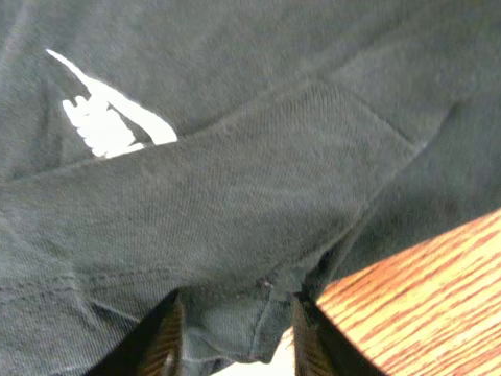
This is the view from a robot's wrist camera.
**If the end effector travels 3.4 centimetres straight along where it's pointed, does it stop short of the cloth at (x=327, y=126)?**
no

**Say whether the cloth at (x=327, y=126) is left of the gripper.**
no

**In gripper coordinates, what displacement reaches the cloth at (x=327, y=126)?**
2.5 centimetres to the right / 4.6 centimetres up / 2.0 centimetres forward

